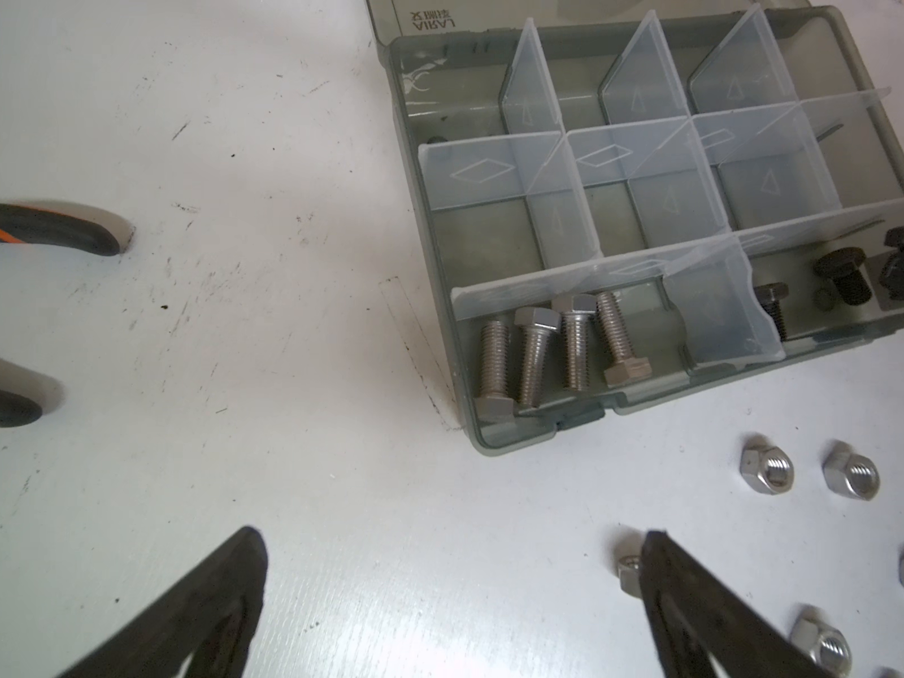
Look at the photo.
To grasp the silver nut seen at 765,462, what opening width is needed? 29 millimetres
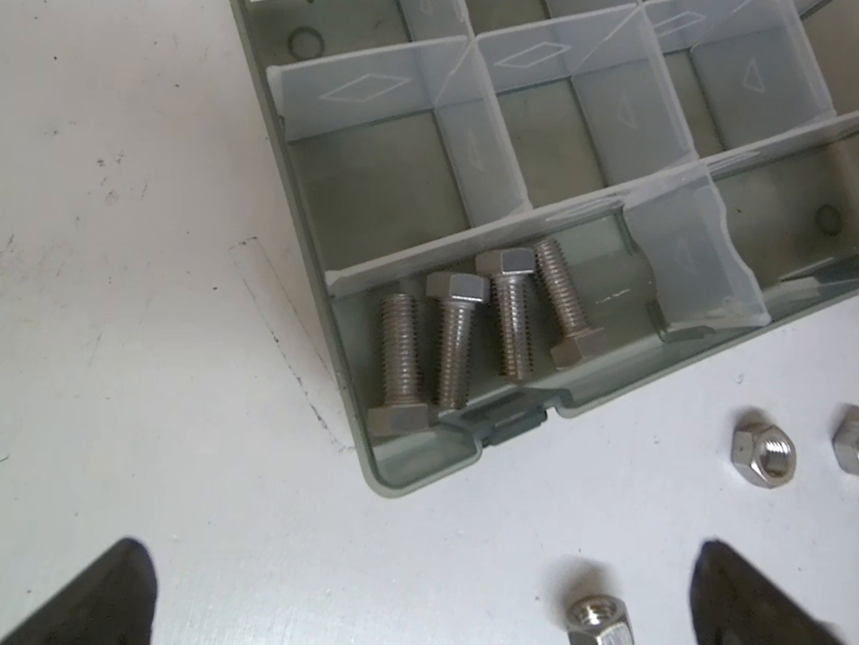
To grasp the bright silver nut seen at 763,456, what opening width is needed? 29 millimetres
